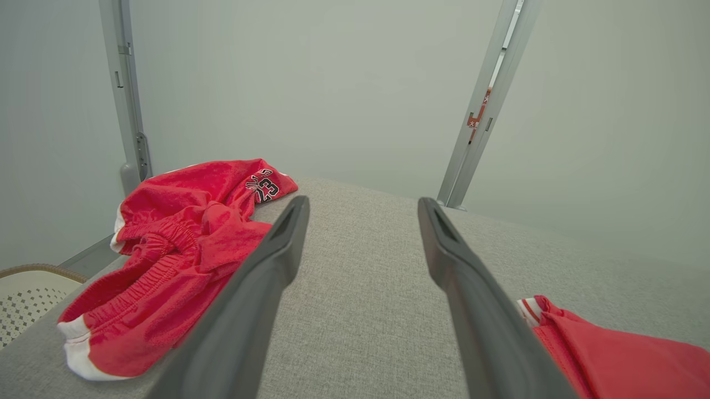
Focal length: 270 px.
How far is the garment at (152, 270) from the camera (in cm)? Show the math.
True span: about 23.7 cm
Edge pixels: (73, 370), (240, 160)
Span in pixels = sqrt((240 - 73)^2 + (370 - 160)^2) = 268 px
Depth = focal length * true span / span in pixels = 270 * 23.7 / 268 = 23.9 cm
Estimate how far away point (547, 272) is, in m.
0.350
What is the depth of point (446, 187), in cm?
78.6
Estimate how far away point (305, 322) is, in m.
0.235
